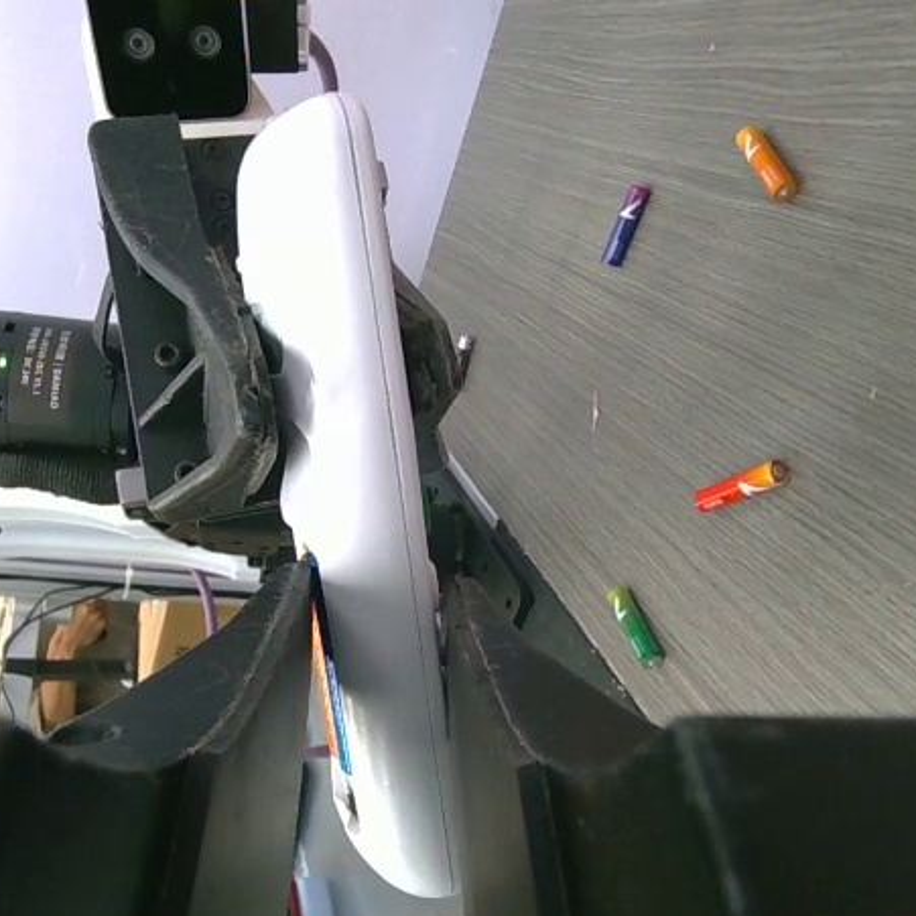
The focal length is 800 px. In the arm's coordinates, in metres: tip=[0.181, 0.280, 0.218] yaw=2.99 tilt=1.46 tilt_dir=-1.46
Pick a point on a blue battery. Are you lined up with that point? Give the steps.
Blue battery: pixel (636, 202)
Where the gripper would land if it went straight down: right of the image
Offset right in the image ≈ -0.113 m
Offset up in the image ≈ 0.260 m
Image right, in the arm's axes = (cos(yaw), sin(yaw)) = (cos(2.99), sin(2.99)) = (-0.989, 0.151)
Image up, in the arm's axes = (-sin(yaw), cos(yaw)) = (-0.151, -0.989)
Move = offset right × image right + offset up × image up = -0.113 × (-0.989, 0.151) + 0.260 × (-0.151, -0.989) = (0.072, -0.274) m
Goal = tip + move = (0.181, 0.280) + (0.072, -0.274) = (0.253, 0.006) m
Distance to move = √(0.072² + (-0.274)²) = 0.283 m
Lined up (within 0.02 m)? 0.283 ≥ 0.02, so no
